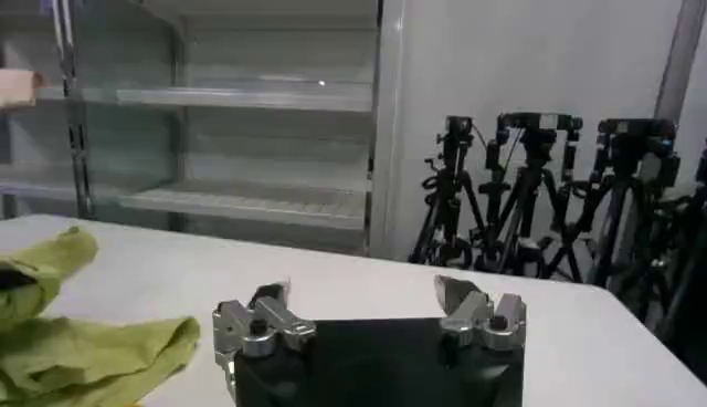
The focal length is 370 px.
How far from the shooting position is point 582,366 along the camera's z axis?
0.39m

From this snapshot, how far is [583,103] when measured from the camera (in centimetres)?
147.7

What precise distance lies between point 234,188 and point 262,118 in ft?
1.02

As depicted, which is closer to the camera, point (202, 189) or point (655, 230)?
point (655, 230)

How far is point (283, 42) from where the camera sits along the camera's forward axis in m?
1.47

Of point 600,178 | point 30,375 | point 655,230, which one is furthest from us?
point 600,178

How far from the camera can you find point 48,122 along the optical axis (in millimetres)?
1704

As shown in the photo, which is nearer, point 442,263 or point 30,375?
point 30,375

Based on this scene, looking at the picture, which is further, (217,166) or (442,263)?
(217,166)

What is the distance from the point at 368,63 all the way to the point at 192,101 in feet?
2.19

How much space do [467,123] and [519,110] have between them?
0.60m

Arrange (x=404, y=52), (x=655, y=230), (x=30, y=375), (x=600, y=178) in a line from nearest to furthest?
(x=30, y=375) < (x=655, y=230) < (x=600, y=178) < (x=404, y=52)

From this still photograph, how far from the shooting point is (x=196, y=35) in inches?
59.63

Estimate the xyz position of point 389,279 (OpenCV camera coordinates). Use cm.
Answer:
(5.0, 10.9, 58.2)

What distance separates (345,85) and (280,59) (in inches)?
11.61

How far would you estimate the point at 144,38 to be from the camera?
136.7cm

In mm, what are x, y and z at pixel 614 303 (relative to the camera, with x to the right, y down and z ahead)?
(380, 137, 536)

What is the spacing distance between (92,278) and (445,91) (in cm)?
138.5

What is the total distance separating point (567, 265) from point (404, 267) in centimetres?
108.7

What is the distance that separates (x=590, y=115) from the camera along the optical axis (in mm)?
1483

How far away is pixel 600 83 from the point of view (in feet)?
4.77

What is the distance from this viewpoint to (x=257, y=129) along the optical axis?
1.53 metres

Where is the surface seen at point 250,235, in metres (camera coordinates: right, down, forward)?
(-0.473, 0.107, 1.607)
